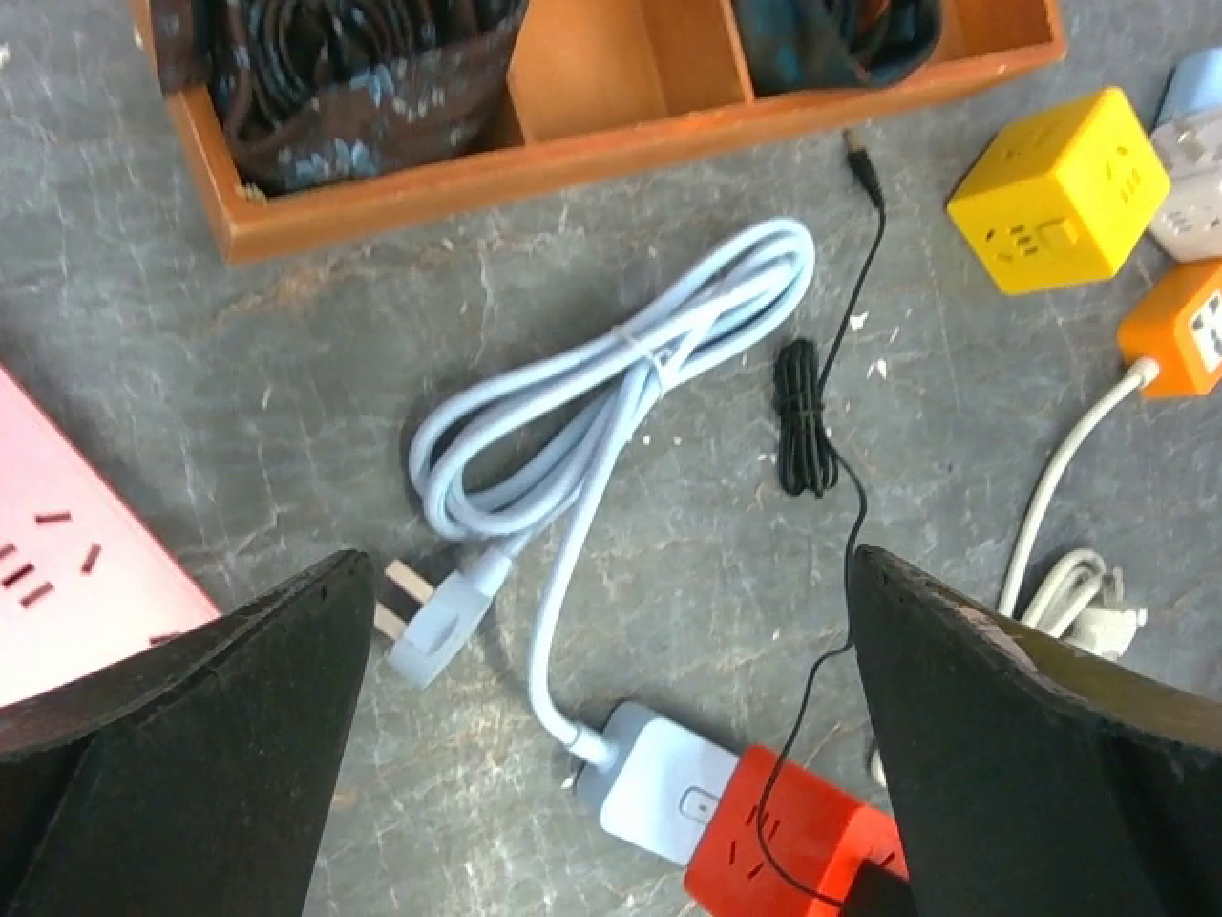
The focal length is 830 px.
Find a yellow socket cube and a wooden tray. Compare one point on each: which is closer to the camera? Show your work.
Yellow socket cube: pixel (1058, 199), depth ≈ 34.2 cm
Wooden tray: pixel (631, 100), depth ≈ 30.7 cm
Comparison: 30.7 < 34.2
Answer: wooden tray
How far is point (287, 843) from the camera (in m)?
0.110
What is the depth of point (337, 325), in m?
0.266
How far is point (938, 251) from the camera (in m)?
0.386
